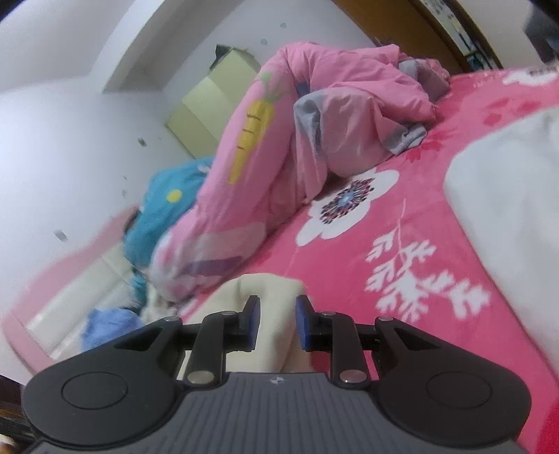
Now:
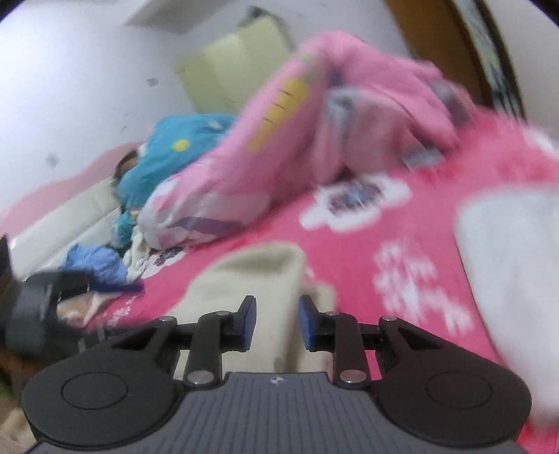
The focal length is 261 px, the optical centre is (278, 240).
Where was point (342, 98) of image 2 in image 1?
[305, 104]
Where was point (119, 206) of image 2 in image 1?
[132, 268]
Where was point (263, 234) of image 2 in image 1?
[262, 263]
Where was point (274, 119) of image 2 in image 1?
[245, 145]
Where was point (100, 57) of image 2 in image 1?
[85, 128]
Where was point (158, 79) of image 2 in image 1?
[147, 138]
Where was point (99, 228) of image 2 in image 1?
[118, 292]
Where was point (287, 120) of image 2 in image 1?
[260, 143]
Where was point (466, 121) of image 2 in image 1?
[440, 87]
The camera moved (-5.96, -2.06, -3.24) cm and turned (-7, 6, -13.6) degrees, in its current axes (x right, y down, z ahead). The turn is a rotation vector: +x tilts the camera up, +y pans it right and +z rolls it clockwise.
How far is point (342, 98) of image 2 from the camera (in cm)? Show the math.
Same point in image 1: (305, 104)
Lens distortion: too large to triangulate
Estimated depth ≈ 51.9 cm
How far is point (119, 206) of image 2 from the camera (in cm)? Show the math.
Same point in image 1: (132, 268)
Lens distortion: too large to triangulate
Estimated depth ≈ 126.6 cm
